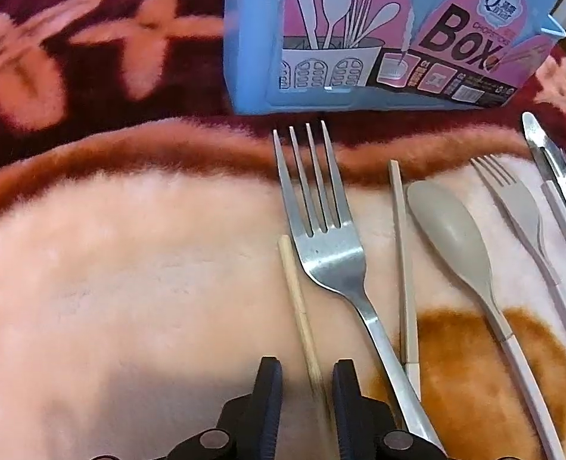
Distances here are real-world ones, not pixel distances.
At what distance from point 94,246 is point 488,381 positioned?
0.17 meters

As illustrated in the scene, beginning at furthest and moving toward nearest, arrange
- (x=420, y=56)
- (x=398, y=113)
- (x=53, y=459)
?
1. (x=398, y=113)
2. (x=420, y=56)
3. (x=53, y=459)

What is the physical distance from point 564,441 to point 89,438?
20.3 cm

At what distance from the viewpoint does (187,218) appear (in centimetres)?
13.8

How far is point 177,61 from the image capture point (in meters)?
0.18

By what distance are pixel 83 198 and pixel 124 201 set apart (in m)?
0.02

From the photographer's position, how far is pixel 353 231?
141 millimetres

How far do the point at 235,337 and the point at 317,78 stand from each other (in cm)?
11.5

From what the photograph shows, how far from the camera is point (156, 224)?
13.5 centimetres

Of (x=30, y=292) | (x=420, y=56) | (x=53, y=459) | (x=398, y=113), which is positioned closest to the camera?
(x=53, y=459)

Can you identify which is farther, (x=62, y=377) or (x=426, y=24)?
(x=426, y=24)

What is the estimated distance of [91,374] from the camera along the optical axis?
0.11 m

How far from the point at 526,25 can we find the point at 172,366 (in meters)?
0.22

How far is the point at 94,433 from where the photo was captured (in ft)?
0.33

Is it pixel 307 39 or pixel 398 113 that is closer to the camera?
pixel 307 39

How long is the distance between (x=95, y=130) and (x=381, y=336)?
156 mm

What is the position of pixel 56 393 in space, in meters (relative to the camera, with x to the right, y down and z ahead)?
(-0.082, 0.055, 0.104)

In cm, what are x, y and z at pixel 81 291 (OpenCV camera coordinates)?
(-7.5, 2.1, 12.0)

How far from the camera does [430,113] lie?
0.615 feet

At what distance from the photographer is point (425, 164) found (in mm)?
167

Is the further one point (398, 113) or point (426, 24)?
point (398, 113)

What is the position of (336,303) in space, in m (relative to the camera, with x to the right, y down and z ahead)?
(0.020, 0.027, 0.132)

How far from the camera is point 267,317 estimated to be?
12.6 cm
